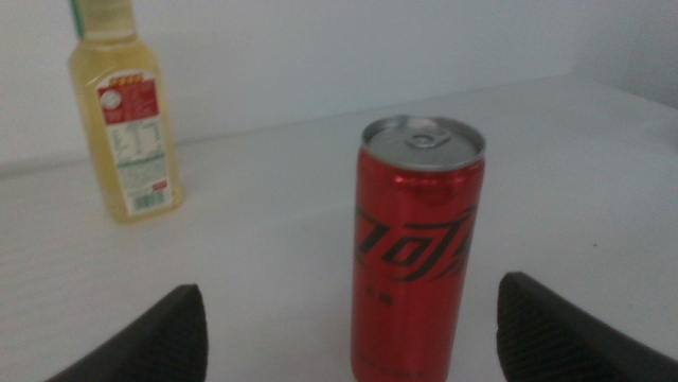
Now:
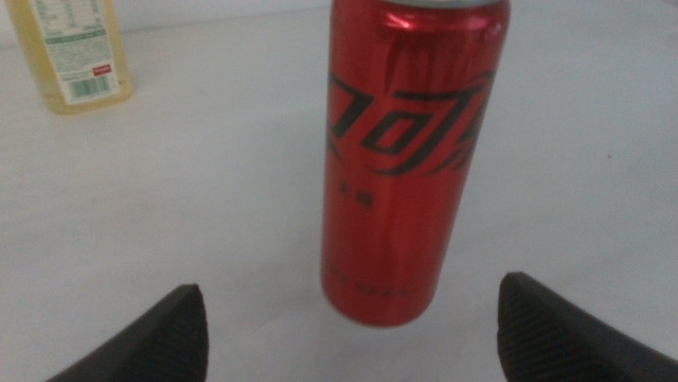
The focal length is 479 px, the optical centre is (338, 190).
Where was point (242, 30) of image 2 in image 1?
[270, 139]
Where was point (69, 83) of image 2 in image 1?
[132, 198]
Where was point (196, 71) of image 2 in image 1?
[233, 179]
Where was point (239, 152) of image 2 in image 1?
[275, 252]
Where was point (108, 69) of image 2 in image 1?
[164, 184]
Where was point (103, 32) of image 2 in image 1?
[162, 155]
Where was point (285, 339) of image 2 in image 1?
out of view
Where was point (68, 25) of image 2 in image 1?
[136, 152]
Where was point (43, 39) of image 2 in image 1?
[116, 165]
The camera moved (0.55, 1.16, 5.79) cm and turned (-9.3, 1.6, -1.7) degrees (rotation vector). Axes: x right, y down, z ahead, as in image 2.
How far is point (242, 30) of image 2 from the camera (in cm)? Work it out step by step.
Match in image 1: (270, 139)
Lens distortion: small
Corrected for the turn = (270, 139) rotated by (9.3, -1.6, 1.7) degrees = (257, 56)
Disparity in y = 56 − 30 = 26 px
Pixels from centre = 56 − 190 = -134 px
Depth = (focal length × move down − pixels from centre × move ahead) / disparity = (479 × 1.16 − (-134) × 5.79) / 26 = (555.64 − (-775.86)) / 26 = 1331.5 / 26 = 51.2 cm
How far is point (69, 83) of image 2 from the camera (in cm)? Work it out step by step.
Match in image 1: (132, 198)
Lens distortion: small
Corrected for the turn = (132, 198) rotated by (9.3, -1.6, 1.7) degrees = (114, 113)
Disparity in x = 114 − 69 = 45 px
Pixels from centre = 114 − 338 = -224 px
Depth = (focal length × move right − pixels from centre × move ahead) / disparity = (479 × 0.55 − (-224) × 5.79) / 45 = (263.45 − (-1296.96)) / 45 = 1560.41 / 45 = 34.7 cm
